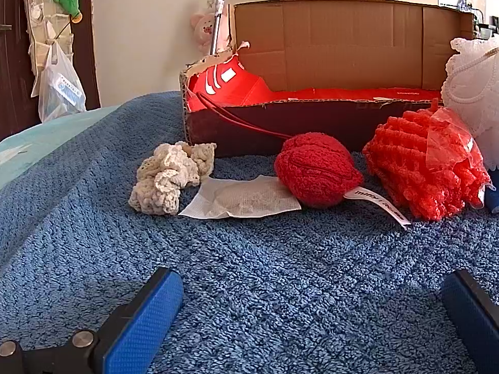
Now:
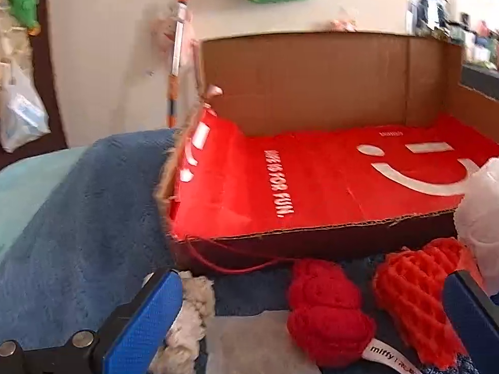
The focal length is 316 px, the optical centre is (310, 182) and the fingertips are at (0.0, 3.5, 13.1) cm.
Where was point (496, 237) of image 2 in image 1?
[475, 91]
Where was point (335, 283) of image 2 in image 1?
[326, 137]
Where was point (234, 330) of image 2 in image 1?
[227, 183]
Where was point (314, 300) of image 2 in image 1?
[302, 142]
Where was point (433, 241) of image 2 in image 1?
[420, 110]
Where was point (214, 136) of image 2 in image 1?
[239, 79]
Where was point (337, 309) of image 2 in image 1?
[322, 148]
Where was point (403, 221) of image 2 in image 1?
[394, 103]
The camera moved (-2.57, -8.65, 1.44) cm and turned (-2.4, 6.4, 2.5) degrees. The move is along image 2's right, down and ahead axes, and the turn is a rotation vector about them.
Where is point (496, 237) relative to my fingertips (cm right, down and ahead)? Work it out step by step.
Same point in image 1: (475, 91)
Lens distortion: too large to triangulate
Estimated depth ≈ 13.7 cm
Right of the camera ≈ 9.3 cm
Down from the camera ≈ 2.8 cm
Offset = (right, down, depth) - fingertips = (9.3, 2.8, 13.7) - (0.0, 3.5, 13.1) = (9.3, -0.7, 0.6) cm
Would the fingertips close on that exact spot? no
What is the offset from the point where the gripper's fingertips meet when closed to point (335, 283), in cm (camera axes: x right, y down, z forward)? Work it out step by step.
Same point in image 1: (326, 137)
Lens distortion: small
Corrected for the turn = (326, 137) rotated by (2.4, -6.4, -2.5) degrees = (288, 123)
Shift in y = 123 - 283 = -160 px
Pixels from centre = 123 - 182 = -59 px
Depth = (focal length × move down - pixels from centre × move ahead) / shift = (316 × (-8.65) - (-59) × 1.44) / (-160) = (-2733.4 - (-84.96)) / (-160) = -2648.44 / (-160) = 16.6 cm
Right of the camera ≈ 1.4 cm
Down from the camera ≈ 5.5 cm
Offset = (right, down, depth) - fingertips = (1.4, 5.5, 16.6) - (0.0, 3.5, 13.1) = (1.4, 2.0, 3.5) cm
Would the fingertips close on that exact spot? no
